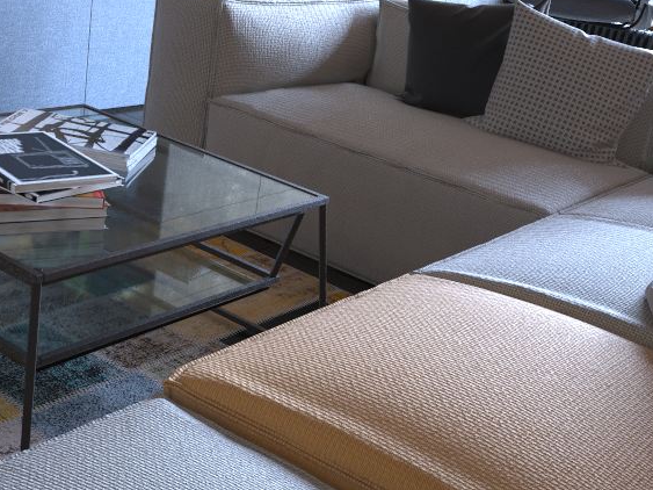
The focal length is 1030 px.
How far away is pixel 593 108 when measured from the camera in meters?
2.90

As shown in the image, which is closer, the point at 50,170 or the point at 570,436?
the point at 570,436

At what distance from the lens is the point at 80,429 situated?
1.30 meters

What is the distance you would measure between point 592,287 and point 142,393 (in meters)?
0.90

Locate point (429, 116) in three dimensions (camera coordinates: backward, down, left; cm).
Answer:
(-306, -38, -30)

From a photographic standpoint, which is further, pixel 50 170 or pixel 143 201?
pixel 143 201

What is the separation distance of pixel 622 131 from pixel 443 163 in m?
0.61

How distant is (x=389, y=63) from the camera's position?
3.46m

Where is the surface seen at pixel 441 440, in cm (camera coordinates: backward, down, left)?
(-131, 25, -15)

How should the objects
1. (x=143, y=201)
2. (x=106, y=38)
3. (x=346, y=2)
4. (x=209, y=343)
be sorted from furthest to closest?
(x=106, y=38) > (x=346, y=2) > (x=209, y=343) > (x=143, y=201)

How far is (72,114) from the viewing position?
7.98ft

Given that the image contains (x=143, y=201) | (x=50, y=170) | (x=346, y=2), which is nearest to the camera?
(x=50, y=170)

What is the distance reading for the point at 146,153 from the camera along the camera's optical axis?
7.32ft

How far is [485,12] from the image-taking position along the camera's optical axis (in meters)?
3.13

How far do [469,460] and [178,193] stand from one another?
0.95 metres

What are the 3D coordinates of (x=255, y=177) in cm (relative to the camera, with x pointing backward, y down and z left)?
(-221, -14, 15)

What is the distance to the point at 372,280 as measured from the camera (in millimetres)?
2819

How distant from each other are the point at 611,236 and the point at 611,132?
2.64ft

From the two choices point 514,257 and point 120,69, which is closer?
point 514,257

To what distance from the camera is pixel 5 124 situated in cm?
215

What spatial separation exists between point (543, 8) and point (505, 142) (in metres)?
0.45

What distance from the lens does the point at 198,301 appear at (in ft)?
6.60

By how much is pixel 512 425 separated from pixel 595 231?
998 millimetres
